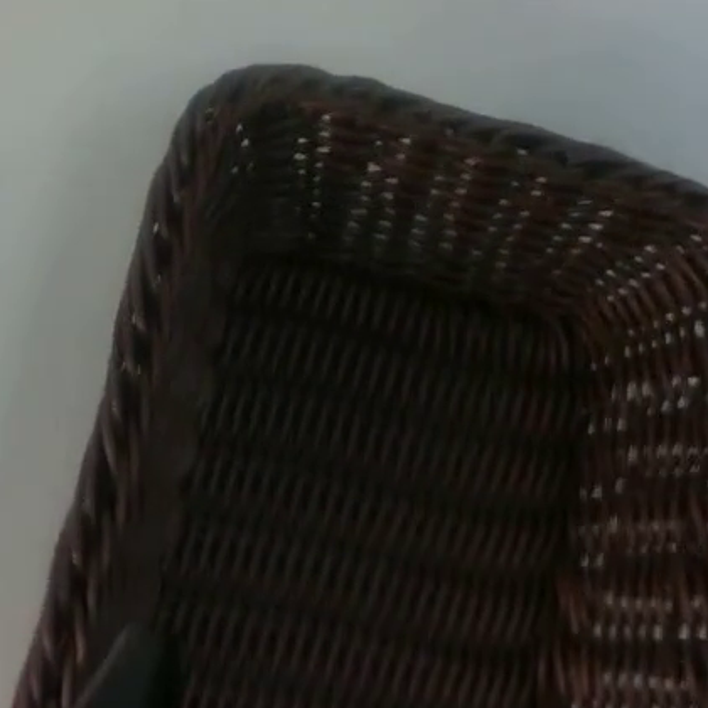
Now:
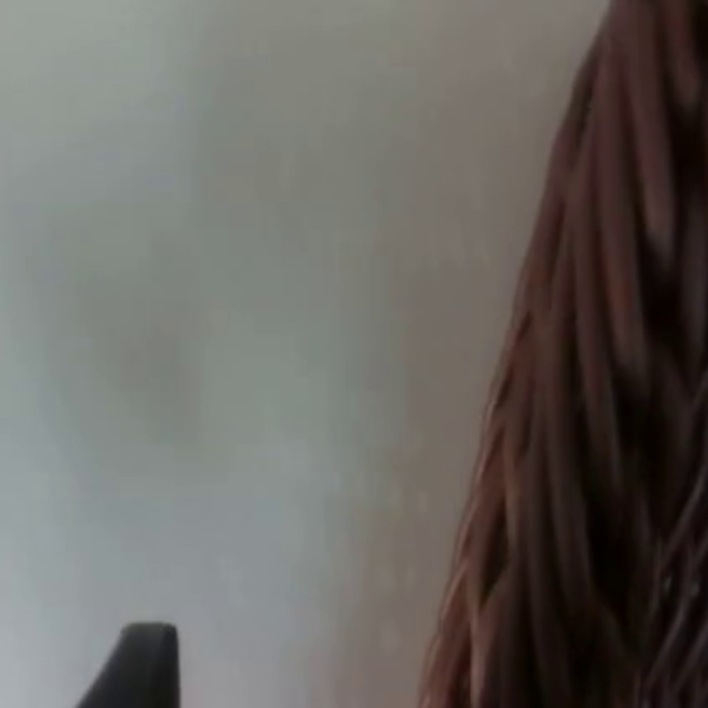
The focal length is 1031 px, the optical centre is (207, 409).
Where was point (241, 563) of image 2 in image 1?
[42, 498]
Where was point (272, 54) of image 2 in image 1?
[80, 267]
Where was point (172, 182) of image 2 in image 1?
[28, 314]
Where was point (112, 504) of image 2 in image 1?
out of view
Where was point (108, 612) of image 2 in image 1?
out of view
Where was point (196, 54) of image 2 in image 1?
[45, 263]
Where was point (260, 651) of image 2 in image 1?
[47, 547]
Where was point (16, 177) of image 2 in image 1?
out of view
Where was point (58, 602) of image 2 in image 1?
out of view
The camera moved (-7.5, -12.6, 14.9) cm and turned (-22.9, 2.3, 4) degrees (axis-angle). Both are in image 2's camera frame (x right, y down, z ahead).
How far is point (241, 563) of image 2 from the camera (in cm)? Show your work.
In image 1: (42, 498)
Lens distortion: small
Without the rotation = (42, 498) rotated by (22.9, -2.3, -4) degrees = (-18, 88)
Shift in y = 88 - 563 = -475 px
Pixels from centre = 88 - 409 = -321 px
Depth = (focal length * move down - pixels from centre * move ahead) / shift = (1031 * (-12.6) - (-321) * 14.9) / (-475) = (-12990.6 - (-4782.9)) / (-475) = -8207.7 / (-475) = 17.3 cm
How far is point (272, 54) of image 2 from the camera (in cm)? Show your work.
In image 1: (80, 267)
Lens distortion: small
Without the rotation = (80, 267) rotated by (22.9, -2.3, -4) degrees = (-12, -193)
Shift in x = -12 - 272 = -284 px
Pixels from centre = -12 - 207 = -219 px
Depth = (focal length * move right - pixels from centre * move ahead) / shift = (1031 * (-7.5) - (-219) * 14.9) / (-284) = (-7732.5 - (-3263.1)) / (-284) = -4469.4 / (-284) = 15.7 cm
